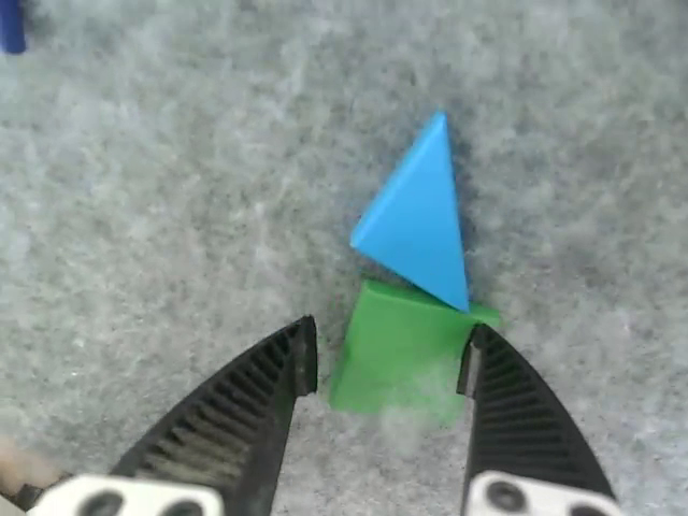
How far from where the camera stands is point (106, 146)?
0.362 feet

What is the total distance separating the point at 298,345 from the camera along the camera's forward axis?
0.375 ft

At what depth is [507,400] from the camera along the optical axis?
97 mm

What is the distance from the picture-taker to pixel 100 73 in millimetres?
104

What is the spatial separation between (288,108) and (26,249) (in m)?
0.075

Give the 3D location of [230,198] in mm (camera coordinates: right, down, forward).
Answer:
(-25, -13, 115)

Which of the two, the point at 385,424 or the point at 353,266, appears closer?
the point at 353,266

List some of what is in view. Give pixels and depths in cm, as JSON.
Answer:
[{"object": "blue triangle", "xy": [419, 214], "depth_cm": 10.7}, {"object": "green square", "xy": [404, 350], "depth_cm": 12.6}]

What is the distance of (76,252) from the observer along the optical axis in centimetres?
12.2

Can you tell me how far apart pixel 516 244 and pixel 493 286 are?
0.040ft

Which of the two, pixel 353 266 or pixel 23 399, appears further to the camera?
pixel 23 399

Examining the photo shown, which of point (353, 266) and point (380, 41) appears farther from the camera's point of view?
point (353, 266)

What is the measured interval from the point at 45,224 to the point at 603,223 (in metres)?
0.133

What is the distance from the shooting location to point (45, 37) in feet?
0.330

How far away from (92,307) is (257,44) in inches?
3.15

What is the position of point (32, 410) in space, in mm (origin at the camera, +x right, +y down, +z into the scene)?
(-91, 47, 145)

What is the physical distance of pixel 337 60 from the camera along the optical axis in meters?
0.101

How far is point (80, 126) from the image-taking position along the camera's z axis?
10.8 cm
